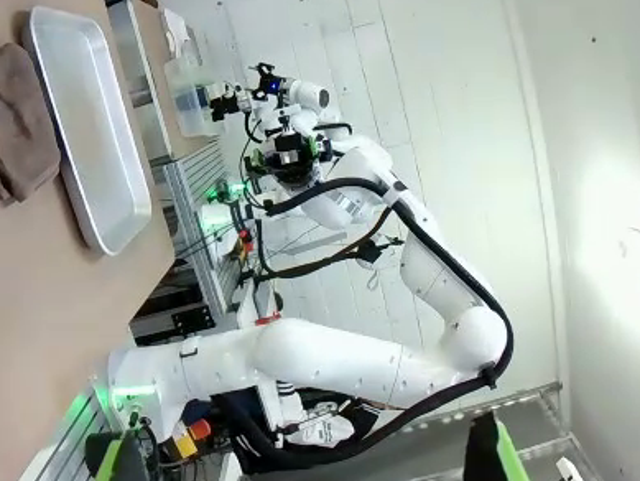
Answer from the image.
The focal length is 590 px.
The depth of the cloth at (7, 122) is 0.58 m.
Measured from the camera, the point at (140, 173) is 0.99 m away.
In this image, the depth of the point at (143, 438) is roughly 1.01 m.
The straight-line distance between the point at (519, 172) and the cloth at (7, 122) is 3.66 m.
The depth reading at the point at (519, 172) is 3.82 m.
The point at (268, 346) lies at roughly 0.99 m from the camera.
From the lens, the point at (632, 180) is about 2.73 m away.
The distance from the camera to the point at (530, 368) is 4.13 m.
